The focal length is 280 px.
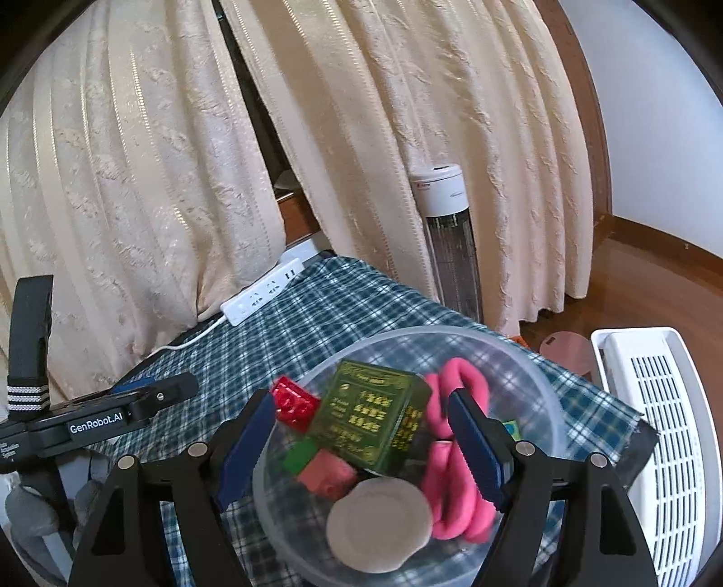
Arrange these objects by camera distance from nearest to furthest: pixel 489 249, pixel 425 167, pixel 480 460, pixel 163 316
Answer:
pixel 480 460, pixel 163 316, pixel 425 167, pixel 489 249

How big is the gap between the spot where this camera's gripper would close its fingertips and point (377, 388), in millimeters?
46

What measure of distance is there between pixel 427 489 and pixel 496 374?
120mm

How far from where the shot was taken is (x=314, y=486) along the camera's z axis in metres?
0.161

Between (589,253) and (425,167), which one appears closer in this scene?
(425,167)

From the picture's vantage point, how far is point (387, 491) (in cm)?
15.0

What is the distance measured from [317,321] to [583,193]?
3.952 ft

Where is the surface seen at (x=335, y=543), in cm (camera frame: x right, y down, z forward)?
(-1.7, 13.8, 12.9)

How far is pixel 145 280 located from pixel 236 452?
51.5cm

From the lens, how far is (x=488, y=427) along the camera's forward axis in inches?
3.24

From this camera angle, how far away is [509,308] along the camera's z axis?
2.946ft

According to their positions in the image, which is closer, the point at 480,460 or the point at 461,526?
the point at 480,460

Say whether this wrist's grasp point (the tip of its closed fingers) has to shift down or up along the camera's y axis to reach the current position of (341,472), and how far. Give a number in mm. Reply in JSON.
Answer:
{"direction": "down", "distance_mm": 68}

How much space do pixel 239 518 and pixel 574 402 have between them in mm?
289

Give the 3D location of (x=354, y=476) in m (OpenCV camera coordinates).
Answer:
(-0.006, 0.109, 0.170)

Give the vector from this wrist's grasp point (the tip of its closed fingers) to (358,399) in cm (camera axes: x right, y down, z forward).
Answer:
(-0.4, 1.7, 4.8)

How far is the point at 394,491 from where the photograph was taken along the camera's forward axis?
0.150 meters

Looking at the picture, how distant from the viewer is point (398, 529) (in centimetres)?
12.7

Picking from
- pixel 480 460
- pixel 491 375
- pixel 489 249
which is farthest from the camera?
pixel 489 249

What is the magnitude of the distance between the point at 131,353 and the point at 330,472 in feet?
2.100

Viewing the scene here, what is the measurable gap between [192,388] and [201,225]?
0.456 meters

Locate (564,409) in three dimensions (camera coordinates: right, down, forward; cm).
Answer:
(15.2, 6.9, 16.2)

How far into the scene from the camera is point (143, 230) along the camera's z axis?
0.381 m

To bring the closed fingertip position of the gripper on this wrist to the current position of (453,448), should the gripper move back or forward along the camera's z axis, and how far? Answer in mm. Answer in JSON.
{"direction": "forward", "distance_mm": 22}

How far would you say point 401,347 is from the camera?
0.898 ft

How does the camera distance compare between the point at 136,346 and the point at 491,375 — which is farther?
the point at 136,346

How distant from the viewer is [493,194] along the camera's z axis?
66.4 cm
